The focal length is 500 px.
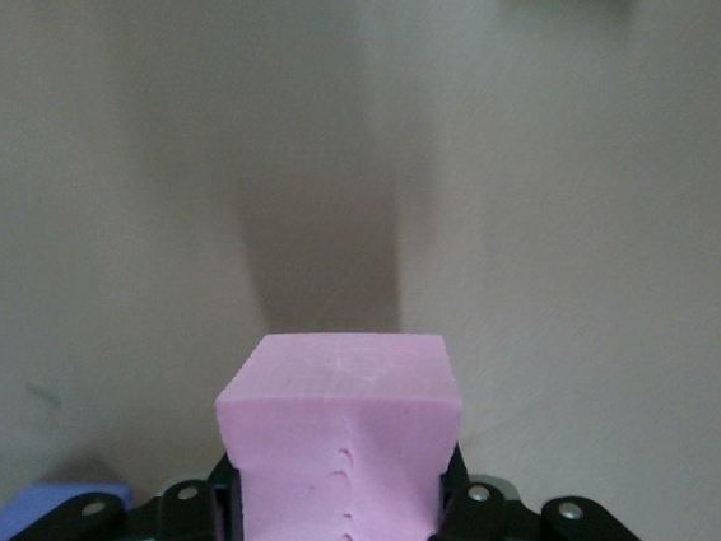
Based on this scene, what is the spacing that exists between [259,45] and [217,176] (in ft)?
0.208

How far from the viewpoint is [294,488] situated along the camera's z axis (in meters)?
0.124

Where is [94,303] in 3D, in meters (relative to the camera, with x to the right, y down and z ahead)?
(-0.137, 0.017, 0.259)

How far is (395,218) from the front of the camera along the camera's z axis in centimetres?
23.9

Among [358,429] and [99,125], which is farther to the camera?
[99,125]

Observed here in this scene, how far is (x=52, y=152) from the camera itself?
0.807 ft

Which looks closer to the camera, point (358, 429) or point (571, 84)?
point (358, 429)

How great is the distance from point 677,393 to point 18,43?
1.196ft

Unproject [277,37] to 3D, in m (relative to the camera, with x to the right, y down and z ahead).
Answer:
(-0.038, -0.106, 0.228)

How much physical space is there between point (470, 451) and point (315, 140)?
17.8cm

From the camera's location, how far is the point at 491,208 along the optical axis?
0.235 m

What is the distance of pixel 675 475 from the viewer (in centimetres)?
25.3

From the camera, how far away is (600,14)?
216mm

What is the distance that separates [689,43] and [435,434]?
0.214 meters

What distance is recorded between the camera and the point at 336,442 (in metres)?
0.120

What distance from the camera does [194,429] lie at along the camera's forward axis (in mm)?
269

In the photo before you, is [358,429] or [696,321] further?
[696,321]

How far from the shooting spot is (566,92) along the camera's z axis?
22.3cm

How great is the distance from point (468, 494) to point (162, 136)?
0.210 m

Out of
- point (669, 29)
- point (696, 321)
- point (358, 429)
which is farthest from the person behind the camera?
point (696, 321)

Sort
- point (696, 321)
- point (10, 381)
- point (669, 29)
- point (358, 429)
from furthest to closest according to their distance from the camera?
point (10, 381) → point (696, 321) → point (669, 29) → point (358, 429)

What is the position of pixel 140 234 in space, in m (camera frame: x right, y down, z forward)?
(-0.110, -0.018, 0.251)

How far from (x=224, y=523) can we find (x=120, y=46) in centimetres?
21.6
